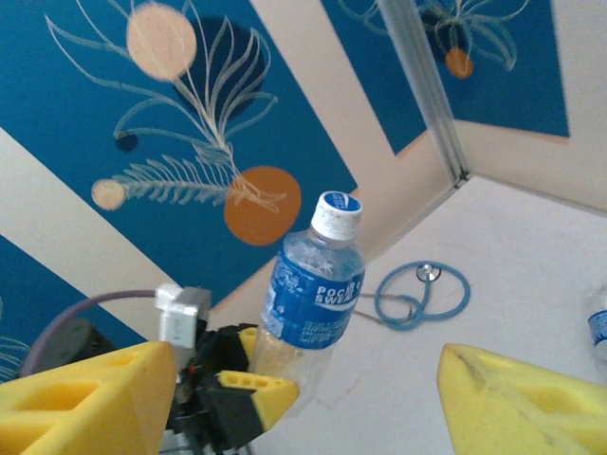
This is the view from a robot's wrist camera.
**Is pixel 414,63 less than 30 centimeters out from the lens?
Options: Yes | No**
No

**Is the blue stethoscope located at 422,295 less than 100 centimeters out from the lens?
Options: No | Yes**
Yes

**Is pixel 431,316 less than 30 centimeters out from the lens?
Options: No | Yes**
No

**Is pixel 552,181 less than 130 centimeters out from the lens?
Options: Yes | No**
Yes

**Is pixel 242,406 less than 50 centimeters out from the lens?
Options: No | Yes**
Yes

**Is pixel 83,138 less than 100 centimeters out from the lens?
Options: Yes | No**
Yes

